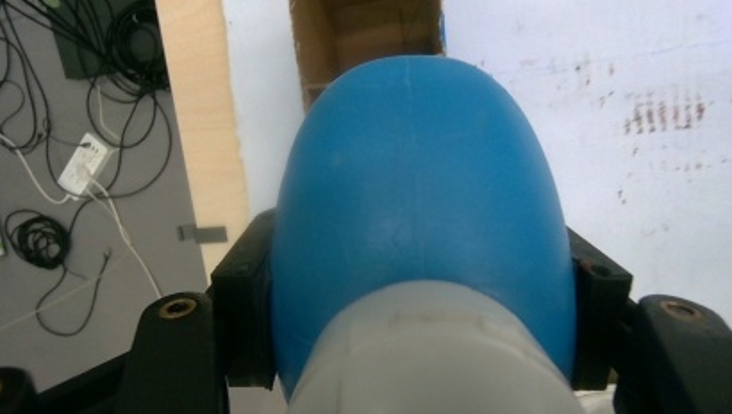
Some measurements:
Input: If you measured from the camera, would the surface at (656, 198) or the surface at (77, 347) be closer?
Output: the surface at (656, 198)
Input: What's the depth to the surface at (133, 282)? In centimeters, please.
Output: 132.3 centimetres
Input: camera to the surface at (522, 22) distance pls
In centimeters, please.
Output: 39.0 centimetres
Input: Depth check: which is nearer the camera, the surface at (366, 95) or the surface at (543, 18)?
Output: the surface at (366, 95)
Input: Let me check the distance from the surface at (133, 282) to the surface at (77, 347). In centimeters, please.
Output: 37.9 centimetres
